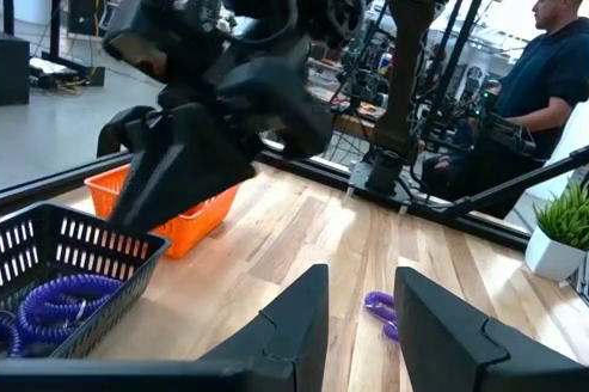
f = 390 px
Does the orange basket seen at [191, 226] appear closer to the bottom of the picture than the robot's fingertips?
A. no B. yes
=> A. no
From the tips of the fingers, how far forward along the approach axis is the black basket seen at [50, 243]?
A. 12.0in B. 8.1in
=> B. 8.1in
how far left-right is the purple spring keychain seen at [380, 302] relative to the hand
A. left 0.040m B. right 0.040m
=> B. right 0.040m
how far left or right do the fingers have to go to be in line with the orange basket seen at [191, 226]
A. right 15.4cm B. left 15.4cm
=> B. left 15.4cm
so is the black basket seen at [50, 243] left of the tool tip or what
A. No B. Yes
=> B. Yes
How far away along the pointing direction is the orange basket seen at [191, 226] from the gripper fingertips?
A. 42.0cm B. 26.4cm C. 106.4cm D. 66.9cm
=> B. 26.4cm
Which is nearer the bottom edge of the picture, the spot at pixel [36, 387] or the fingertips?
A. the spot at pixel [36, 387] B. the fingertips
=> A. the spot at pixel [36, 387]
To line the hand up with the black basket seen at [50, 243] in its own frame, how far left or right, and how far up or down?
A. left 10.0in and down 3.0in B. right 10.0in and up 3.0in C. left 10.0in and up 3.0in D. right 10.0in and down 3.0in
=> A. left 10.0in and down 3.0in
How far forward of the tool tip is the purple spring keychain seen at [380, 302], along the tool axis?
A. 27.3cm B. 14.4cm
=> A. 27.3cm
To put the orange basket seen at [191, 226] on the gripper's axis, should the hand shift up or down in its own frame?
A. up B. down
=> B. down
